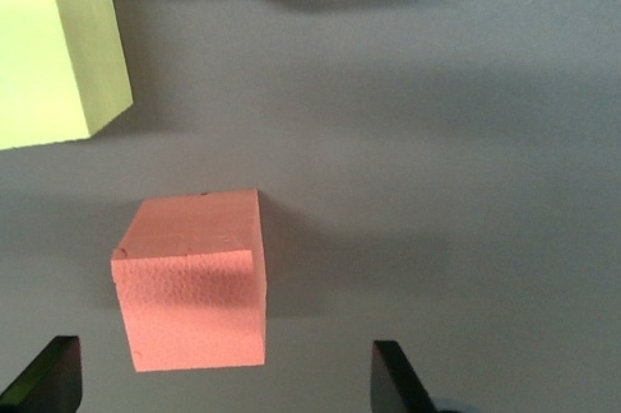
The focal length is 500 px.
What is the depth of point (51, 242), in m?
0.270
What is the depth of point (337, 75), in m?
0.235
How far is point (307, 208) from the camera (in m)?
0.259
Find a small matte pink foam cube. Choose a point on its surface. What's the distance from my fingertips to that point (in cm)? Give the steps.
Where the fingertips would meet: pixel (226, 364), depth ≈ 16.4 cm
Small matte pink foam cube: pixel (190, 255), depth ≈ 19.9 cm
Forward = object depth − fingertip depth = 19.9 − 16.4 = 3.5 cm
Right of the fingertips ≈ -1.7 cm
Down from the fingertips ≈ -3.1 cm
Straight-line distance = √(forward² + right² + down²) = √(3.5² + (-1.7)² + (-3.1)²) = 5.0 cm
